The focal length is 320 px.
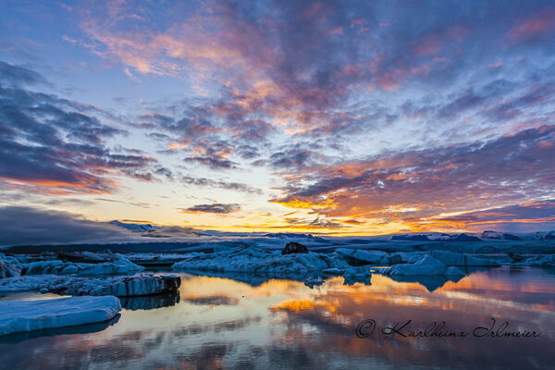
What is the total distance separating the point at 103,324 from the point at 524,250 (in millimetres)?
94133

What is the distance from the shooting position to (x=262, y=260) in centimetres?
4472

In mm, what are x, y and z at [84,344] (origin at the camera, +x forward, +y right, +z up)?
(8242, -4973, -4115)

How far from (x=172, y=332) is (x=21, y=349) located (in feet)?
11.9

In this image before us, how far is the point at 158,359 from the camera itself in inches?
275

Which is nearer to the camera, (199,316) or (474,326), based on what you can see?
(474,326)

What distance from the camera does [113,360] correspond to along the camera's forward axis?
7.00 meters

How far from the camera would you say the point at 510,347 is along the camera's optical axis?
26.0 feet

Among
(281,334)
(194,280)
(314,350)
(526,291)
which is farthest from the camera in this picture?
(194,280)

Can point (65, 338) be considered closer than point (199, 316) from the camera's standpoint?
Yes

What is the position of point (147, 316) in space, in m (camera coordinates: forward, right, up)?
(12.12, -4.93, -5.00)

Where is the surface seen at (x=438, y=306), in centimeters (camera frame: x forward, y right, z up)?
(1352, 683, -514)

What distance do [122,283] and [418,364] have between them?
624 inches

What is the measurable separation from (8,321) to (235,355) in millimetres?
7538

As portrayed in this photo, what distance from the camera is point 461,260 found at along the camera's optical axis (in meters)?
41.7

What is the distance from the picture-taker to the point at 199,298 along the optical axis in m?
17.3

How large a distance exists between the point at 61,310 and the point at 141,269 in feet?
112

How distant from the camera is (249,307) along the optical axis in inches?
551

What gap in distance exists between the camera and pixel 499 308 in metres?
13.1

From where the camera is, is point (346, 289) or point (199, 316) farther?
point (346, 289)

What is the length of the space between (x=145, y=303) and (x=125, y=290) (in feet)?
9.11

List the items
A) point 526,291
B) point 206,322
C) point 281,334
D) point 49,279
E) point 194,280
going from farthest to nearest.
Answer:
point 194,280
point 49,279
point 526,291
point 206,322
point 281,334

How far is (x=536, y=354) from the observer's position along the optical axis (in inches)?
289
